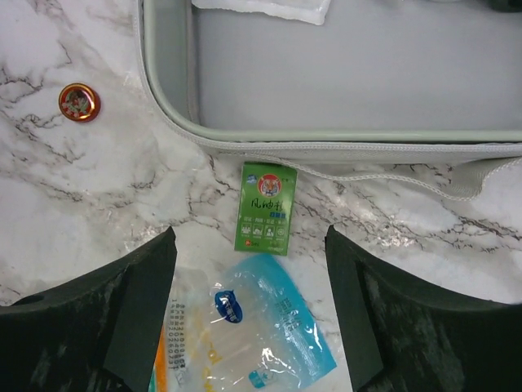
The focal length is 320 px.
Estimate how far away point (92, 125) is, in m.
0.222
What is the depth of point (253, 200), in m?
0.207
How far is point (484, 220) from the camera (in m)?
0.225
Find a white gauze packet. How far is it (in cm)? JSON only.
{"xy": [311, 11], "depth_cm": 20.9}
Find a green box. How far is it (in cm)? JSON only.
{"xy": [267, 183], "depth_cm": 20.7}
